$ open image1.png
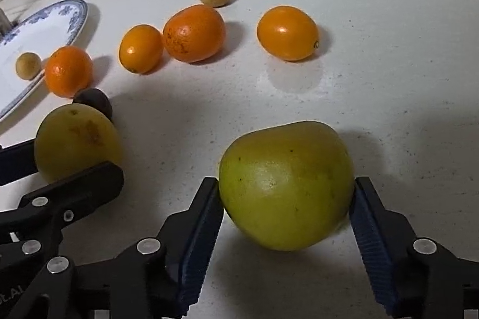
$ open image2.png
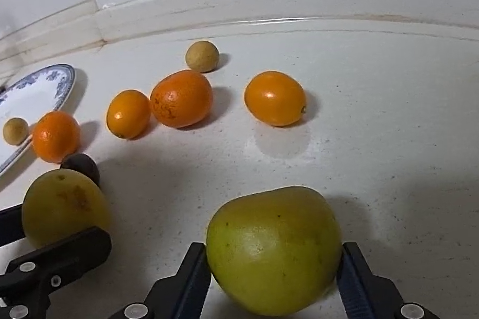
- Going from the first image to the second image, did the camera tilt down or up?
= up
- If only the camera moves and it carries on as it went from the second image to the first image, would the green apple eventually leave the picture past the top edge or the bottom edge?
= the top edge
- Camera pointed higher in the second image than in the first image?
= yes
